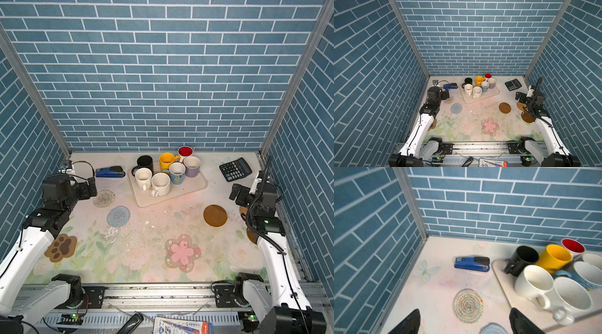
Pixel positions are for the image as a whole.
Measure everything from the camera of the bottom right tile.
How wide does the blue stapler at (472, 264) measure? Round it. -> Close to 6 cm.
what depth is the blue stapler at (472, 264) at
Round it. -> About 40 cm from the camera.
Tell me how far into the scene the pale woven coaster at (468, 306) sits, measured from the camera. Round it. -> It's 33 cm away.
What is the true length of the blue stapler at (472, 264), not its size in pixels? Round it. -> Somewhere around 14 cm.
